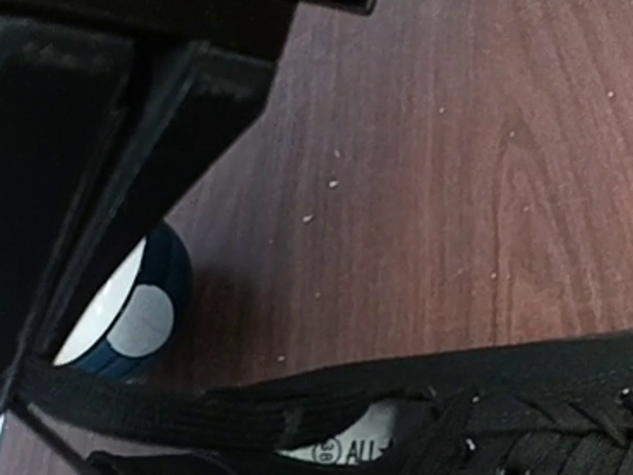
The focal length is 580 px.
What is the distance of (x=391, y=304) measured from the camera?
0.27 m

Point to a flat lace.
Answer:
(253, 414)

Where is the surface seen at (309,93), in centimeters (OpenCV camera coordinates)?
(-0.5, -10.2, 39.9)

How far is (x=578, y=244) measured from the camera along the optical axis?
0.23m

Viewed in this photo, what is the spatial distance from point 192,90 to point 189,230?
0.33m

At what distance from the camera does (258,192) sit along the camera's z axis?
0.37 metres

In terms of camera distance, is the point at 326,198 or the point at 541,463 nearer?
the point at 541,463

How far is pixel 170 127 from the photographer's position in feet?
0.25

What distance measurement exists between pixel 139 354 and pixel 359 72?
0.748 feet

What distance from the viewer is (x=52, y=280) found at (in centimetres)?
8.0

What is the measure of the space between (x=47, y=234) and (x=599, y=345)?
0.17 metres

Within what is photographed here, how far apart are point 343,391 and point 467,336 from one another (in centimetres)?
7.6

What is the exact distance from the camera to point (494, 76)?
0.31 m

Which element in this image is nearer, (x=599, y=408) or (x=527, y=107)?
(x=599, y=408)

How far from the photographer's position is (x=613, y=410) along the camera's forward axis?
0.475 feet

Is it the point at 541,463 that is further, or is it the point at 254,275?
the point at 254,275

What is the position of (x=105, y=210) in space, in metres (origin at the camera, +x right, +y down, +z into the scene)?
(-0.030, -0.004, 0.080)

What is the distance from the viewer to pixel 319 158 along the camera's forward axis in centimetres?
35.4
